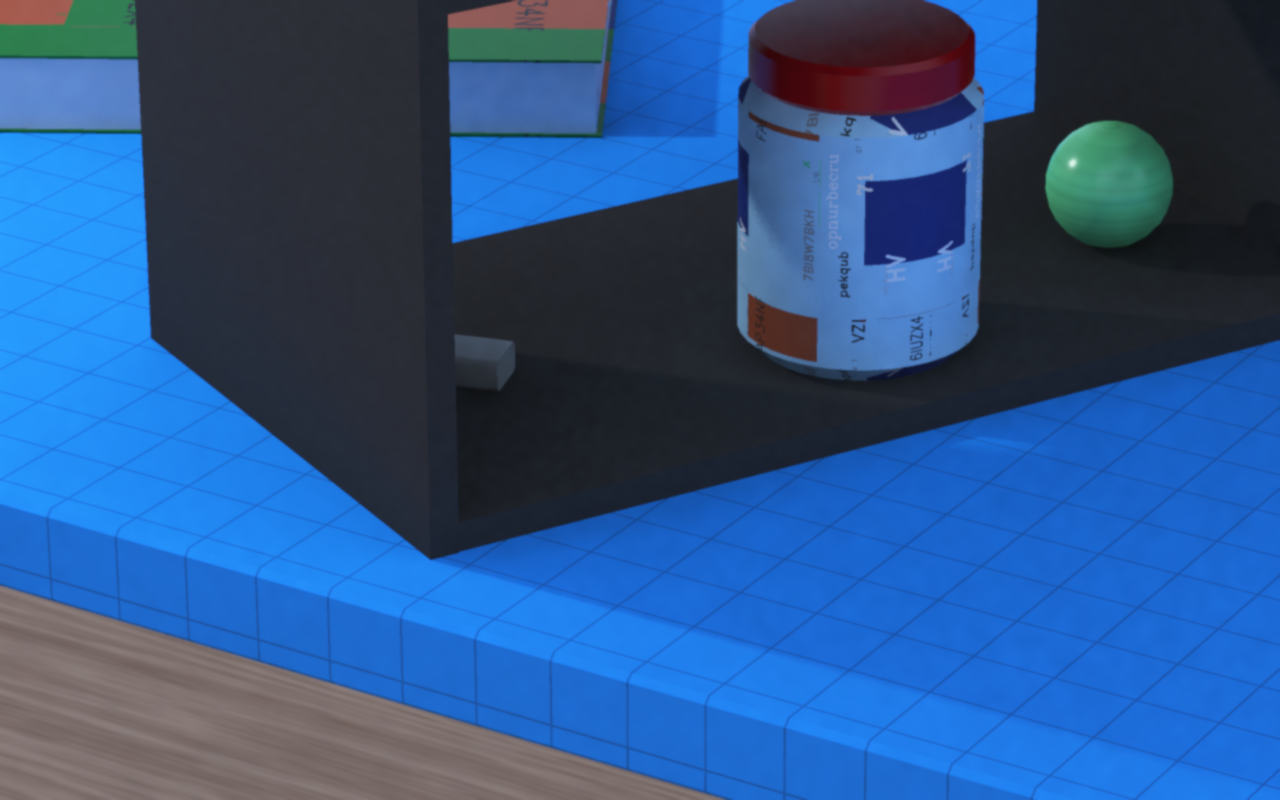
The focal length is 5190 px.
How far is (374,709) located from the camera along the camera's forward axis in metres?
3.31

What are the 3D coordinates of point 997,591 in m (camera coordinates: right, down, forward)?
(0.099, 0.053, 1.435)

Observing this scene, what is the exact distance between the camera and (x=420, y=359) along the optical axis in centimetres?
143.2

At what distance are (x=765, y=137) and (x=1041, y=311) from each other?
12.2 centimetres

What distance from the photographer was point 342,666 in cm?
144.4

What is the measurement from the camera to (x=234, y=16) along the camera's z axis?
1490mm

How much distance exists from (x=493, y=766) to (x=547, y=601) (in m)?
1.82

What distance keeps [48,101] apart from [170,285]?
197 millimetres

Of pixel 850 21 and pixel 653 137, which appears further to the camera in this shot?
pixel 653 137

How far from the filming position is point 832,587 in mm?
1437

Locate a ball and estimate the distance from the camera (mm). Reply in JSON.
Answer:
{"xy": [1109, 184], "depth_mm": 1610}

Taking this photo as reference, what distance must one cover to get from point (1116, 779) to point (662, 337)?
0.944 ft

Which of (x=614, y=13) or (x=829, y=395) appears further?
(x=614, y=13)

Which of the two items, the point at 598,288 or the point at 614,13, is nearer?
the point at 598,288

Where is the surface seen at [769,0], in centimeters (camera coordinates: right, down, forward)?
(4.7, -14.4, 187.0)

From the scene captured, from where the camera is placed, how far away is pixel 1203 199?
1.67 metres

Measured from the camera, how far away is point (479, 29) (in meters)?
1.76

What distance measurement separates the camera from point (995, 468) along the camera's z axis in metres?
1.51
